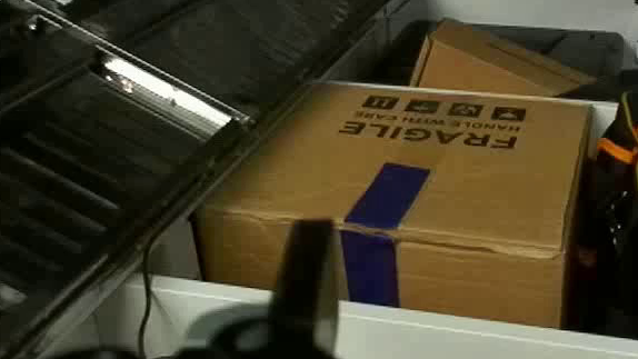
Point 495,309 has a depth from the camera of 0.593 m.
Point 251,278 and point 508,93 differ in depth, and the closer of them is point 251,278.
Point 420,89 lies at a distance from point 508,93 of about 0.098 m.
In camera coordinates, point 420,89 has a depth of 0.829 m.
Weighing point 502,87 against point 90,338 for camera distance, the nearer is point 90,338.
From point 495,309 to point 502,87 it is 0.329 m.
distance from point 251,278 to point 90,338 is roughly 0.142 m
